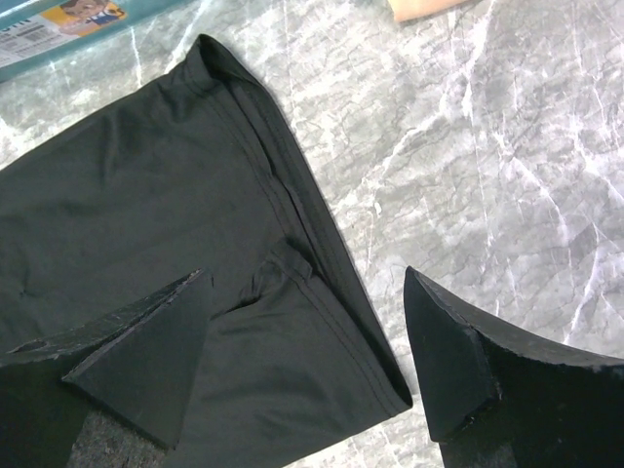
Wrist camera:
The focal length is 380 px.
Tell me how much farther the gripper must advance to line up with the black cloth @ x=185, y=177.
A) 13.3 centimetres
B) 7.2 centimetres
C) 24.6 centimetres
A
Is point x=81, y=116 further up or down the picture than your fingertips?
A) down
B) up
B
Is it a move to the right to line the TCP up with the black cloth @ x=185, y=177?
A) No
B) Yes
A
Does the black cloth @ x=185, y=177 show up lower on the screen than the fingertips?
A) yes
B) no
B
